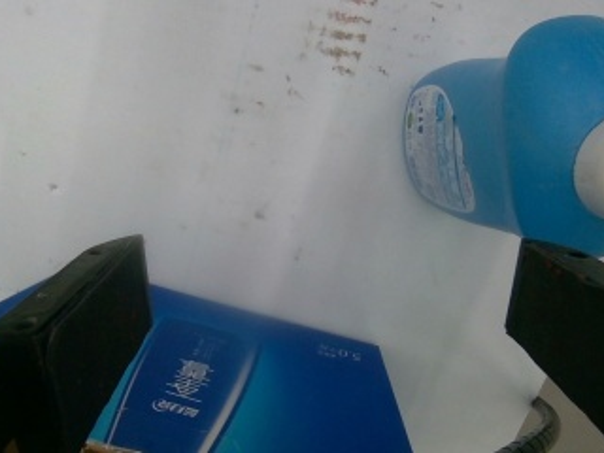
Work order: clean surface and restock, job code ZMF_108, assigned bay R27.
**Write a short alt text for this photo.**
A wrist-camera view of a gripper above a scuffed white surface with a bottle and a printed box.

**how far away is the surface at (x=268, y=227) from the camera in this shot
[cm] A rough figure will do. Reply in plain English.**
I'd say 30 cm.

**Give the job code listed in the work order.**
The job code is ZMF_108.

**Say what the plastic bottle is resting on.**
The bottle is on a white, marked surface.

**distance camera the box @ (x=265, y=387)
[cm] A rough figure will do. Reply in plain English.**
23 cm from the camera.

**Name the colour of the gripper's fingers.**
Black.

